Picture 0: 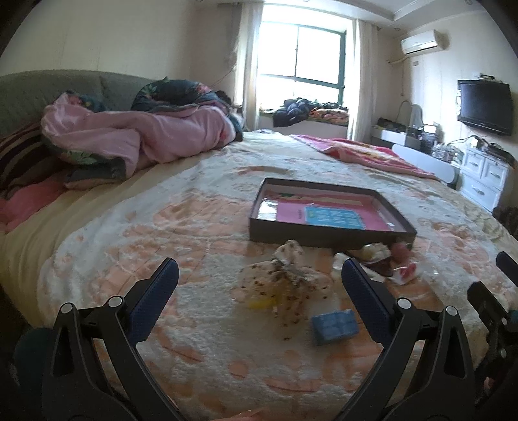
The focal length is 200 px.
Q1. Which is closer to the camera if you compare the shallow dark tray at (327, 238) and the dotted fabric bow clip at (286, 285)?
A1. the dotted fabric bow clip

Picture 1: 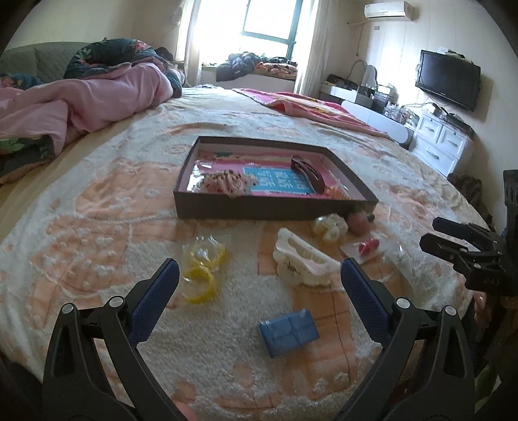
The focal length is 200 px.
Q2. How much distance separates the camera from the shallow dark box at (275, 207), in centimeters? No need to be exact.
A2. about 25 centimeters

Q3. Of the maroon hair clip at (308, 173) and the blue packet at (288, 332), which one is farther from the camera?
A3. the maroon hair clip

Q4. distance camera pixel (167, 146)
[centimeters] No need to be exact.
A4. about 43 centimeters

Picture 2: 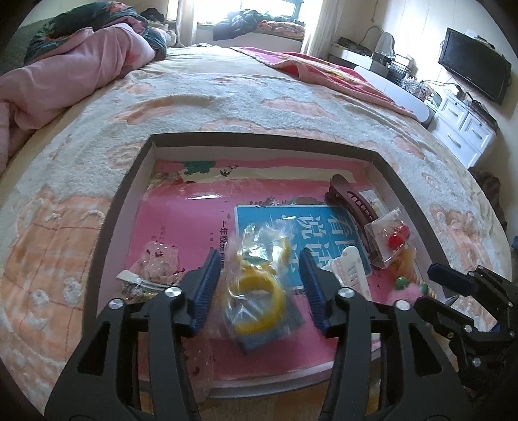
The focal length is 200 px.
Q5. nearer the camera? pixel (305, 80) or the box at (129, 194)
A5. the box at (129, 194)

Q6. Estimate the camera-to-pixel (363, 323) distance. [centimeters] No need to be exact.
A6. about 6 centimeters

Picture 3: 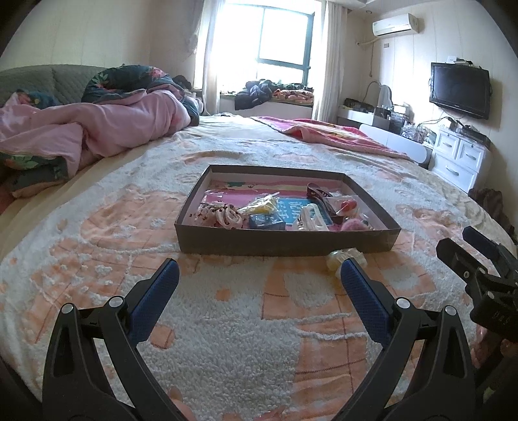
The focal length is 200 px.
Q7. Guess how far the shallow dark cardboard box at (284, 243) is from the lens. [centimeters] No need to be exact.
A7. about 22 centimeters

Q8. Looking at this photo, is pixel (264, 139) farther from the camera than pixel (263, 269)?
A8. yes

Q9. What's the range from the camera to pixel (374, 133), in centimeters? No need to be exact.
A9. about 197 centimeters

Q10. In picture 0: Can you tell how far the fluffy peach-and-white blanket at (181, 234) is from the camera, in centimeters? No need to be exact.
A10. about 31 centimeters

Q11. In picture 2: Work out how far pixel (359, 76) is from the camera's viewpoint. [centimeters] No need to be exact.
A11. about 111 centimeters

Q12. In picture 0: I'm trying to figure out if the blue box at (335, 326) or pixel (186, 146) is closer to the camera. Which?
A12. the blue box at (335, 326)

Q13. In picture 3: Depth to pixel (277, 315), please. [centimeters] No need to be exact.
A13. about 16 centimeters

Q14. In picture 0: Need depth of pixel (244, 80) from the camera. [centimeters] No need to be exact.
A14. about 235 centimeters

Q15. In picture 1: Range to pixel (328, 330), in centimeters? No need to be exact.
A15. about 15 centimeters

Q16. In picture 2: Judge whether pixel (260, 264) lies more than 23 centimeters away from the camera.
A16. no

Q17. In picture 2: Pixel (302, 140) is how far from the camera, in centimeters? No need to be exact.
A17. about 23 centimeters

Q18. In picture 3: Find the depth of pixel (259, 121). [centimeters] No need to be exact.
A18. about 142 centimeters

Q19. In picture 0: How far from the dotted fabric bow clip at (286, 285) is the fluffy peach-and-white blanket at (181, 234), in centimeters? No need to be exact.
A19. about 20 centimeters

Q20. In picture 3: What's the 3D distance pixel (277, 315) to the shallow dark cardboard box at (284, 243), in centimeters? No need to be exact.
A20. about 9 centimeters

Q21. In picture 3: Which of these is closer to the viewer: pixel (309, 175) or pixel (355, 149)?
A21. pixel (309, 175)

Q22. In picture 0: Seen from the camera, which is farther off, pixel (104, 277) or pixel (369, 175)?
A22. pixel (369, 175)

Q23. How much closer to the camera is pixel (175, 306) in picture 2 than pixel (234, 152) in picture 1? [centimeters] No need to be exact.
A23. 36 centimeters

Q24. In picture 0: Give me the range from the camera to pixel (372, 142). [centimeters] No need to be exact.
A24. about 271 centimeters

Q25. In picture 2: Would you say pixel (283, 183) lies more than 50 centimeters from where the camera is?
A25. no

